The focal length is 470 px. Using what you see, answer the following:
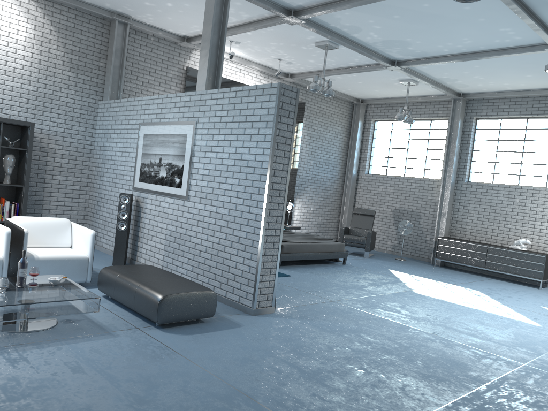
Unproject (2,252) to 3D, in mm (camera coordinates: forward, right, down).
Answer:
(4891, -2799, 488)

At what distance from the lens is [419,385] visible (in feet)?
12.2

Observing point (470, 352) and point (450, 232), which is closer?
point (470, 352)

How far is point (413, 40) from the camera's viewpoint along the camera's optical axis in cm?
766

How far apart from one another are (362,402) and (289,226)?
7.77 metres

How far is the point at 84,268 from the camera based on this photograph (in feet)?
17.7

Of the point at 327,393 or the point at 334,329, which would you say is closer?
the point at 327,393

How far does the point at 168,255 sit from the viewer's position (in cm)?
636

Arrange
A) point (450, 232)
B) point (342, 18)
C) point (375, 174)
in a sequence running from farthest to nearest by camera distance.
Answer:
point (375, 174) > point (450, 232) > point (342, 18)

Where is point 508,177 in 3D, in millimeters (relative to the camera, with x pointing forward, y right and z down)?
(10462, 5173, -619)

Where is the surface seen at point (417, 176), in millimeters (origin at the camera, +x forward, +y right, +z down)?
(12040, 3646, -740)

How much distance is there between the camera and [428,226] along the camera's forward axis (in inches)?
454

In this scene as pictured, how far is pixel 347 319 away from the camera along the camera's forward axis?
17.7 feet

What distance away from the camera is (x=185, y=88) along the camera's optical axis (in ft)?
30.2

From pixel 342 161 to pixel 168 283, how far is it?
358 inches

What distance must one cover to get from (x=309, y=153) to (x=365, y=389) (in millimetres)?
8984

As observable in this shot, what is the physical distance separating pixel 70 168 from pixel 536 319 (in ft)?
24.7

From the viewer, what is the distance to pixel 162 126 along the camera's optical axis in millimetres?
6615

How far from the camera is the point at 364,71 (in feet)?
31.1

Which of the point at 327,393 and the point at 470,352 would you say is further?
the point at 470,352

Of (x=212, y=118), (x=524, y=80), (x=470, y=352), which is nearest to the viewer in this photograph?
(x=470, y=352)

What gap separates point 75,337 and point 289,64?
7.70 metres

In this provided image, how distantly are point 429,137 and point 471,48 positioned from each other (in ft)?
14.0
